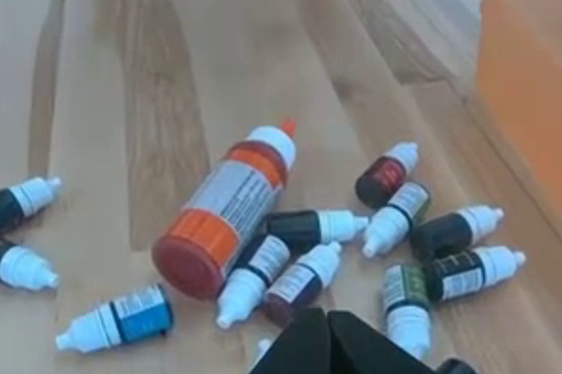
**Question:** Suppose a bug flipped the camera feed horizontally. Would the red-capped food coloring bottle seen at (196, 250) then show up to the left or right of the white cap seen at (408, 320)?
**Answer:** right

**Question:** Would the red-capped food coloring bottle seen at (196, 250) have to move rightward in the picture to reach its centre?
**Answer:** yes

